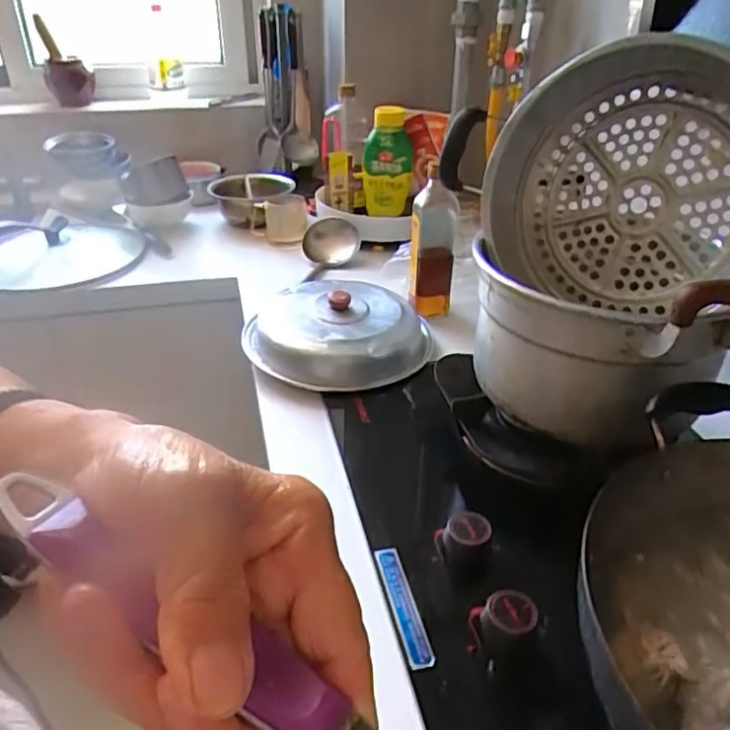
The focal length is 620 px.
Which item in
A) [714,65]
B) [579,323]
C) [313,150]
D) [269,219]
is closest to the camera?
[579,323]

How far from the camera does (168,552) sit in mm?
177

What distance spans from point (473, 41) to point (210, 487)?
1.308 meters

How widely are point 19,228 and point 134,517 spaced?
45.33 inches

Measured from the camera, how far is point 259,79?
146.1cm

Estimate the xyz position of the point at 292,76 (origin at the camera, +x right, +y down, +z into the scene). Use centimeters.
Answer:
(-17.3, -68.8, 146.6)

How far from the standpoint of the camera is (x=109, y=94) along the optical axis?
159.4 centimetres

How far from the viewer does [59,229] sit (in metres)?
1.198

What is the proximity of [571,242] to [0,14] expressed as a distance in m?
1.532

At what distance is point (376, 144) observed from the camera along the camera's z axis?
1.171 m

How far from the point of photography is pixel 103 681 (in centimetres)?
17.8

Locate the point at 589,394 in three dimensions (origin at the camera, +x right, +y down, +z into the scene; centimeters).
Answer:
(21.2, 2.7, 58.0)

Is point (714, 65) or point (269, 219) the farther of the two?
point (269, 219)

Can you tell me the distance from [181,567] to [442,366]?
0.637 meters

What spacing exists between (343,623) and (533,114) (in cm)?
60.6

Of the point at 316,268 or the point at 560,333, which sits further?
the point at 316,268

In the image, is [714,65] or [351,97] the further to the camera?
[351,97]

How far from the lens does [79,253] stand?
3.902 feet

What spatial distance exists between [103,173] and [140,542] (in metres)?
1.454

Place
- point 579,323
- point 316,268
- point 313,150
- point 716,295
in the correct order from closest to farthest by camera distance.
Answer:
point 716,295 → point 579,323 → point 316,268 → point 313,150

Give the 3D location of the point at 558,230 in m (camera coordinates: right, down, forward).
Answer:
(0.225, -0.156, 0.713)

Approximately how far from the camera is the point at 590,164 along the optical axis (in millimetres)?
688

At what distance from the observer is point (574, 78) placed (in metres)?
0.630
